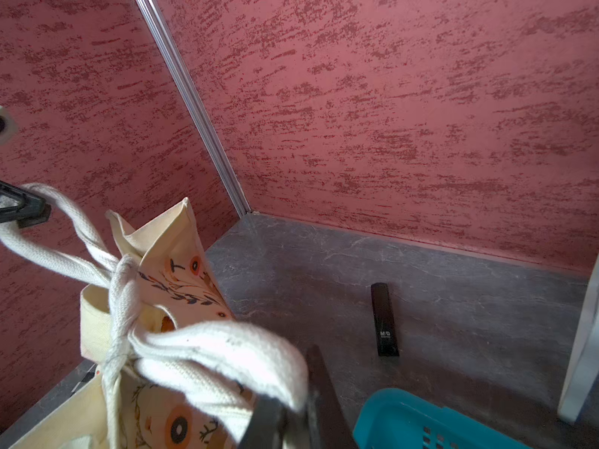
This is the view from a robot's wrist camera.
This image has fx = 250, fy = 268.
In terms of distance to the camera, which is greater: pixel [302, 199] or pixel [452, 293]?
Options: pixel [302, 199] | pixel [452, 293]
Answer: pixel [302, 199]
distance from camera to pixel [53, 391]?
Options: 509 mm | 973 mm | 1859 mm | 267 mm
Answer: 509 mm
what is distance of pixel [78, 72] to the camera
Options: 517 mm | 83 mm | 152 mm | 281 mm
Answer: 517 mm
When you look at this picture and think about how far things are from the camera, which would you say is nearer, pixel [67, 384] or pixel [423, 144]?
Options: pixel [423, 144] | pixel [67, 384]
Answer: pixel [423, 144]
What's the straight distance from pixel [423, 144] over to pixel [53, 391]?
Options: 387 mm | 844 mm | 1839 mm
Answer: 844 mm
